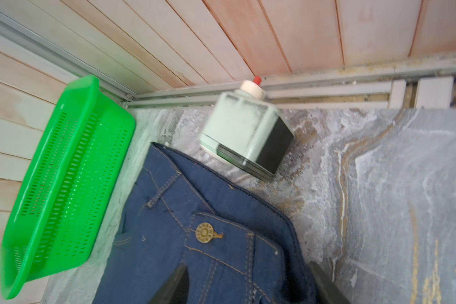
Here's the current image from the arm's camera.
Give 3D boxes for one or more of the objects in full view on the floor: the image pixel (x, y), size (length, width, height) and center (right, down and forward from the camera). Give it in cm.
1. white plastic bottle: [245, 131], [8.5, 7.1, 5.6], [3.0, -2.1, 19.4] cm

